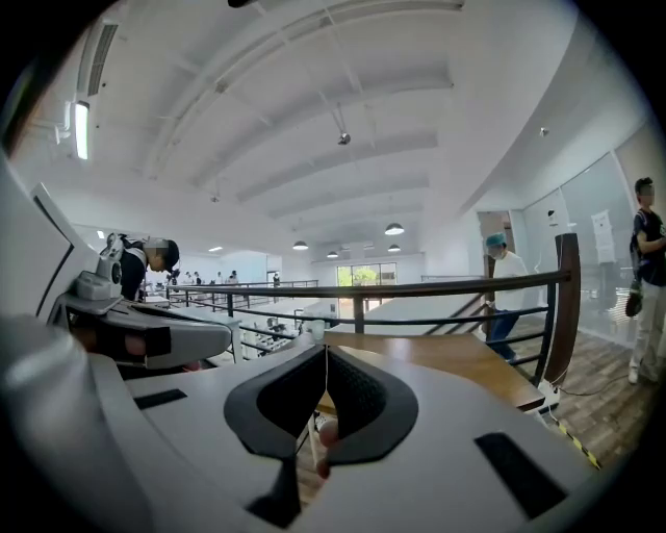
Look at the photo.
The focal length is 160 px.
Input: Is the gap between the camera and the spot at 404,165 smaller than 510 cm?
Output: Yep
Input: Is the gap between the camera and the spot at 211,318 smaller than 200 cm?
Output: Yep
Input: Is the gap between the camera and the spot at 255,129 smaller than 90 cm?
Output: Nope
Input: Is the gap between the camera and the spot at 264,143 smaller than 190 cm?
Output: Nope
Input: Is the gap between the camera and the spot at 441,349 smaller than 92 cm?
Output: Yep
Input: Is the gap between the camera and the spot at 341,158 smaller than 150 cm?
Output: Nope
